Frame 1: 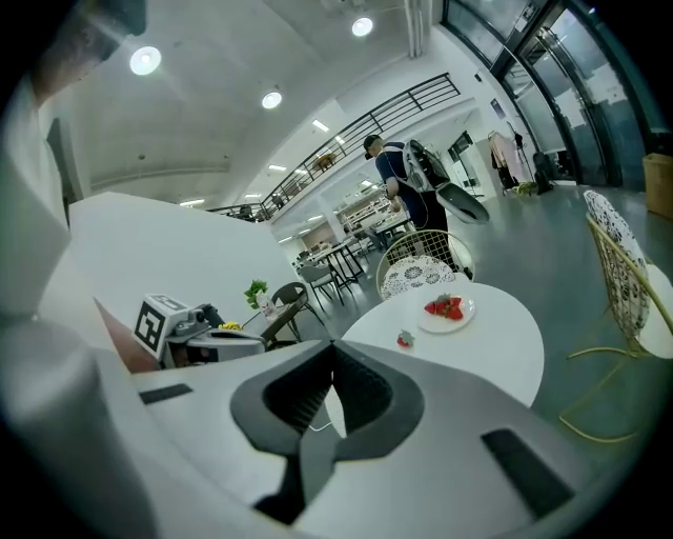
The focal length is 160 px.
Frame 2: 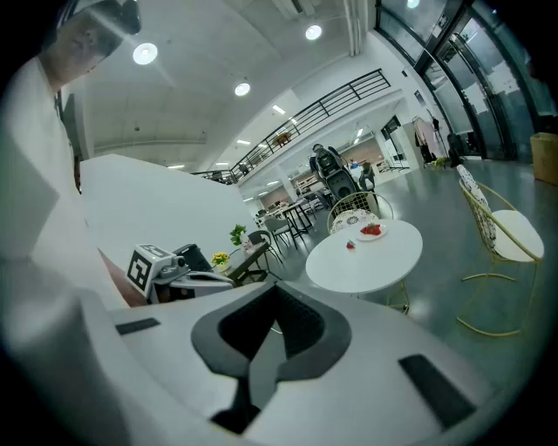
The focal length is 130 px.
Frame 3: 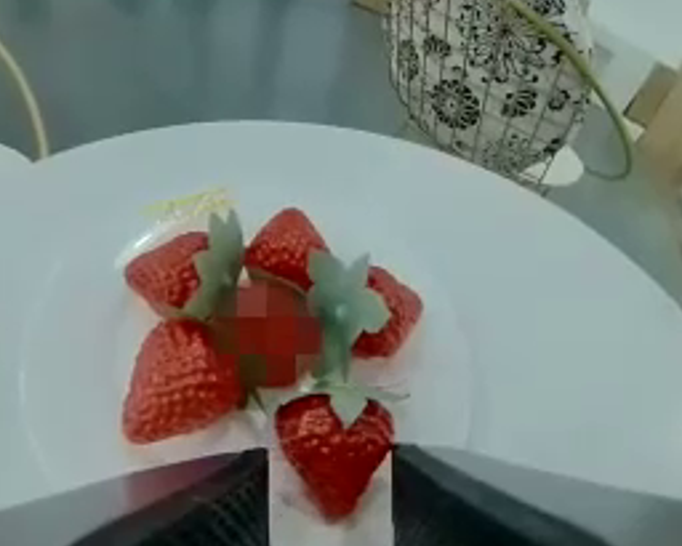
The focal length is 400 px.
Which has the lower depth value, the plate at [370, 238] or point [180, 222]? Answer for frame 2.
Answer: plate at [370, 238]
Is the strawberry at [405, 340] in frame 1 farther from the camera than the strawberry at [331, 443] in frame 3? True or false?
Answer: True
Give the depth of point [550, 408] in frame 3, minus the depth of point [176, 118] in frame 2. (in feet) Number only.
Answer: -10.3
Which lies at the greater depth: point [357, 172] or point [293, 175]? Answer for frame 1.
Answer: point [293, 175]
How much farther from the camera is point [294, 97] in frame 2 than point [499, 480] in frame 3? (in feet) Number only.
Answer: 12.3
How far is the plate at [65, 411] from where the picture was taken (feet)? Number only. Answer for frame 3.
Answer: 0.3
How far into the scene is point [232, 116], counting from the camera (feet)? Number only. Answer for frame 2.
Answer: 13.8
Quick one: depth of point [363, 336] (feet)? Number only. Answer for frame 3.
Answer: 0.4
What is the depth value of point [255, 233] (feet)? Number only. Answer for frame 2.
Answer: 8.3
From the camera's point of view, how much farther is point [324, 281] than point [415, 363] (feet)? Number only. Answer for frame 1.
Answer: 7.7
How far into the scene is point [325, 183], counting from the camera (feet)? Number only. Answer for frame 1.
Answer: 15.2
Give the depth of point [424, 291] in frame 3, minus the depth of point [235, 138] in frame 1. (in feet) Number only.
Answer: -11.2
